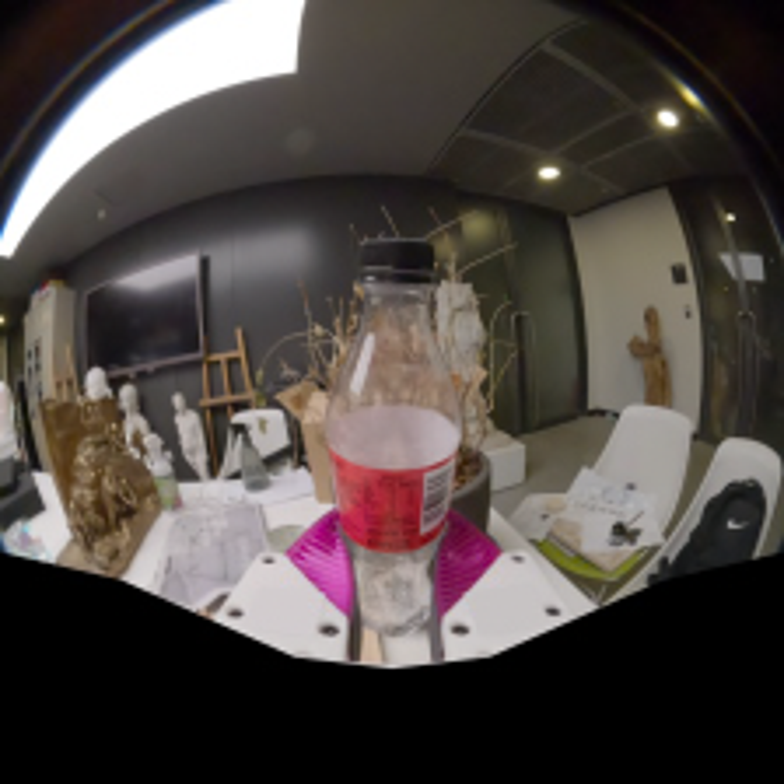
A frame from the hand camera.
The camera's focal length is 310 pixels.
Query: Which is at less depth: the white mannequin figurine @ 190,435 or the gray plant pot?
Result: gray plant pot
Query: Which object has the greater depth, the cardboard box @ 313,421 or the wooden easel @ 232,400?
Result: wooden easel
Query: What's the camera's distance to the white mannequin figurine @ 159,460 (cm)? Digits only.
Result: 60.8
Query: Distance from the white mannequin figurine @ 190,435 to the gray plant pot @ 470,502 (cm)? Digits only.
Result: 228.7
